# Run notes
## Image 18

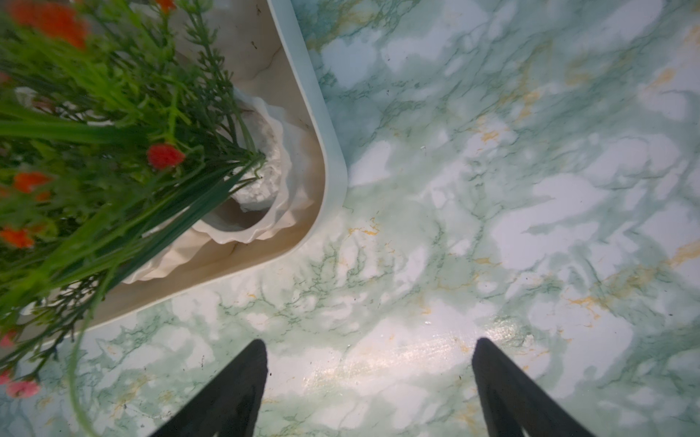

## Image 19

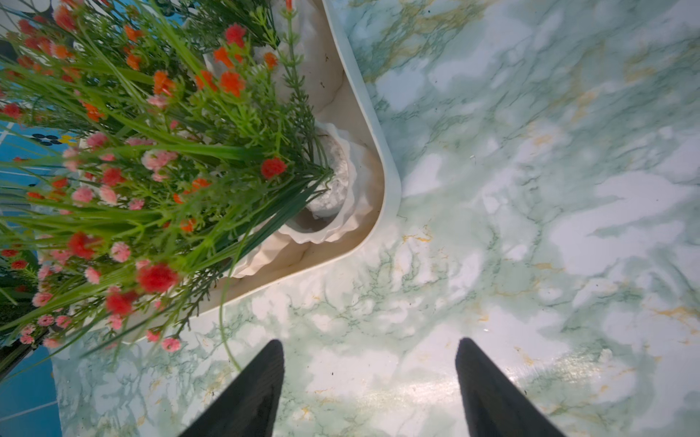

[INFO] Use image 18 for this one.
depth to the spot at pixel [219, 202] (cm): 13
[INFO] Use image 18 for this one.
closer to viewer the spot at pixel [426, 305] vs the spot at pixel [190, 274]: spot at pixel [190, 274]
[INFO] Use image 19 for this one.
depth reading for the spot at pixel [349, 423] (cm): 25
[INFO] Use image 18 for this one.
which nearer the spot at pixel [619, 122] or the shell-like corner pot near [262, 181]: shell-like corner pot near [262, 181]
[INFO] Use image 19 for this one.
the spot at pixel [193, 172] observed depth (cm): 12
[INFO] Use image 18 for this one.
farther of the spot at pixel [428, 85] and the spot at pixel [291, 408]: spot at pixel [291, 408]
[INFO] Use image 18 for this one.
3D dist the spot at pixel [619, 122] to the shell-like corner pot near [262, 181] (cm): 26
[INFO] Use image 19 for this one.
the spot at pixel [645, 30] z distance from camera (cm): 18
